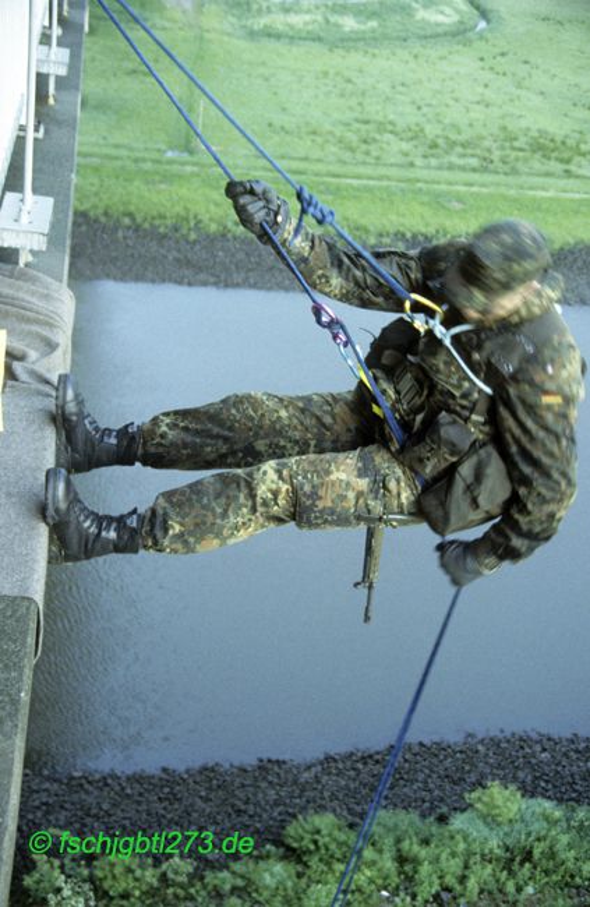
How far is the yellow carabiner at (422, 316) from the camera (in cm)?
406.2
